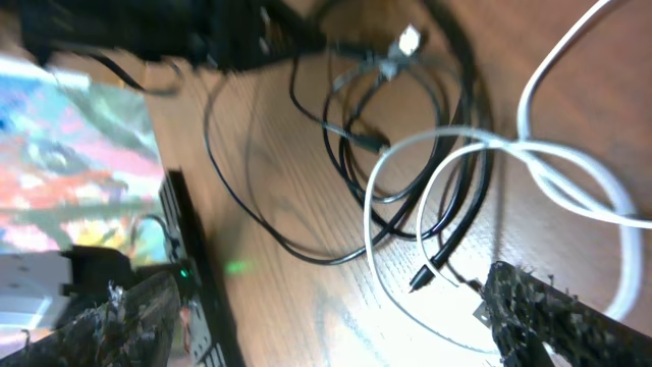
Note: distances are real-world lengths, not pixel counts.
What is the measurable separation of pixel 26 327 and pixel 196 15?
1.029 feet

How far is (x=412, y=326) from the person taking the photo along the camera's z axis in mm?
227

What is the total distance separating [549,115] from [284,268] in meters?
0.259

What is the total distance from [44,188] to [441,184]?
1081 millimetres

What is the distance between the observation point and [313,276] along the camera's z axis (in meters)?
0.304

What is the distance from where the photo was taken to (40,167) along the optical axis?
0.852 meters

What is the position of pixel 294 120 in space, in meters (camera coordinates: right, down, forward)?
(-0.029, -0.062, 0.336)

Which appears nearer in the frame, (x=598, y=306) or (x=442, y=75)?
(x=598, y=306)

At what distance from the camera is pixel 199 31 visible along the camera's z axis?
0.225 meters

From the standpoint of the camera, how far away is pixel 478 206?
0.198 metres

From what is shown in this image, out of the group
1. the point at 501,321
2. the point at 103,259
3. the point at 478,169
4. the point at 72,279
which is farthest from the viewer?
the point at 103,259

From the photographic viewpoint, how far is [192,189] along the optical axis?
523mm

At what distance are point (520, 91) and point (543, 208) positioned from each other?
0.218 ft

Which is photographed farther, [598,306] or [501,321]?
[598,306]

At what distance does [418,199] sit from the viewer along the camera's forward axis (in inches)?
8.99

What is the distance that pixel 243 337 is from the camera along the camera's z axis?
0.388 metres

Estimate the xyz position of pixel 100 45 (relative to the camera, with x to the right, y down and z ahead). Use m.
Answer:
(-0.140, -0.086, 0.206)

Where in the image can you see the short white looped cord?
[571,182]
